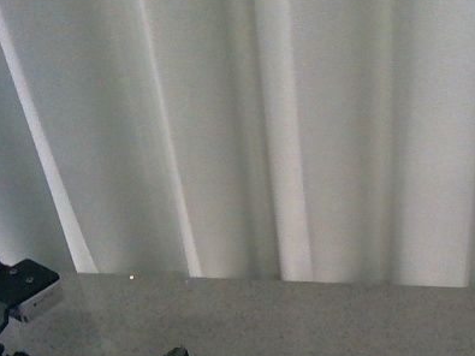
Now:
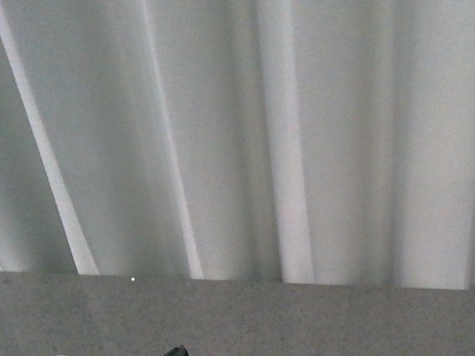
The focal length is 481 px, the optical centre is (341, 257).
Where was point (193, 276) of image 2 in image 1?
[191, 274]
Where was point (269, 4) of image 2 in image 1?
[267, 1]
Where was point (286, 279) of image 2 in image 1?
[285, 277]
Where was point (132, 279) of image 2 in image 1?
[131, 277]
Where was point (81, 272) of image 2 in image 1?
[79, 270]
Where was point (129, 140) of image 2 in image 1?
[127, 138]
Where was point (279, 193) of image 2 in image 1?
[278, 190]
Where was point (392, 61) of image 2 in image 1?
[391, 59]
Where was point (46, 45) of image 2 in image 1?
[43, 42]
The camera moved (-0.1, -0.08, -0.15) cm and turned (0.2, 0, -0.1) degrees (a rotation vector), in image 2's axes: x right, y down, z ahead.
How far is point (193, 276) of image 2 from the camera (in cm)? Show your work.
Match in image 1: (191, 274)
Lens distortion: small
With the camera's turn undone = (191, 274) rotated by (-0.2, 0, 0.1) degrees = (191, 275)
Disparity in x = 191 - 193 = -2 px, too small to triangulate
Depth by eye ≈ 68.3 cm
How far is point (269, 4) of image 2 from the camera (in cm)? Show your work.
Match in image 1: (267, 1)
Lens distortion: small
With the camera's turn undone = (267, 1) rotated by (-0.2, 0, 0.1) degrees = (268, 3)
Disparity in x = 268 - 269 = -1 px, too small to triangulate
Depth by eye ≈ 49.1 cm
